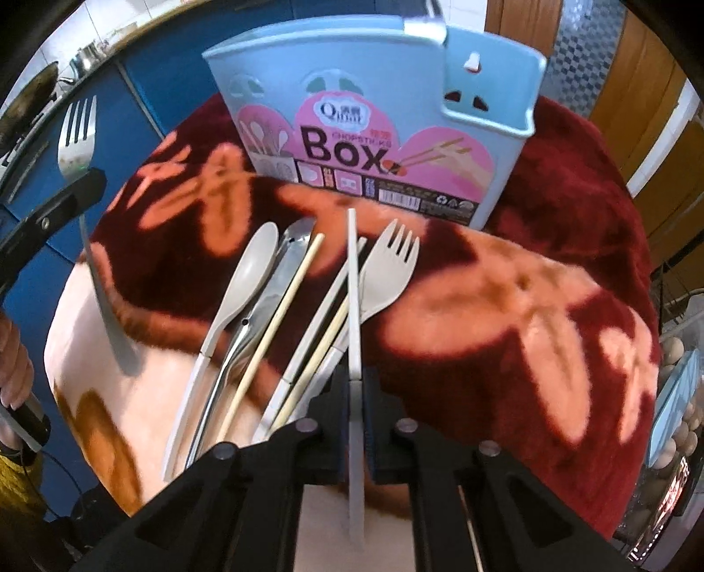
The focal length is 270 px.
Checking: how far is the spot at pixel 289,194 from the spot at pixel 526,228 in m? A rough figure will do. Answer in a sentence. The direct distance between the spot at pixel 289,194 and the spot at pixel 526,228 works out to 0.17 m.
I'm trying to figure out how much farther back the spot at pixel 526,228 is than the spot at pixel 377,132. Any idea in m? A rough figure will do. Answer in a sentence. The distance from the camera to the spot at pixel 526,228 minus the distance to the spot at pixel 377,132 comes out to 0.05 m.
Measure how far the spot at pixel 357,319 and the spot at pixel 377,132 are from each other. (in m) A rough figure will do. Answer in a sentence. The segment joining the spot at pixel 357,319 and the spot at pixel 377,132 has a length of 0.09 m.
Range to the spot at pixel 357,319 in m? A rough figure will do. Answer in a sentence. The z-distance from the camera to the spot at pixel 357,319 is 0.12 m.
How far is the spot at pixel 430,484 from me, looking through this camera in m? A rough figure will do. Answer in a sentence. In camera coordinates, the spot at pixel 430,484 has a depth of 0.05 m.
